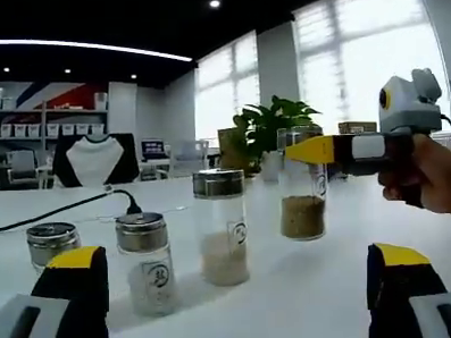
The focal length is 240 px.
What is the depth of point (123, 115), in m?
4.845
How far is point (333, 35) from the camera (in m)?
2.431
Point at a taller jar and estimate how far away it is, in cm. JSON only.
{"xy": [303, 180], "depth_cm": 23.7}
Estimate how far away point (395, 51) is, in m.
1.900
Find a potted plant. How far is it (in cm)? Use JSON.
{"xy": [258, 124], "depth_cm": 101.8}
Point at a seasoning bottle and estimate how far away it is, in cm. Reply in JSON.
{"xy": [217, 186], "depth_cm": 22.3}
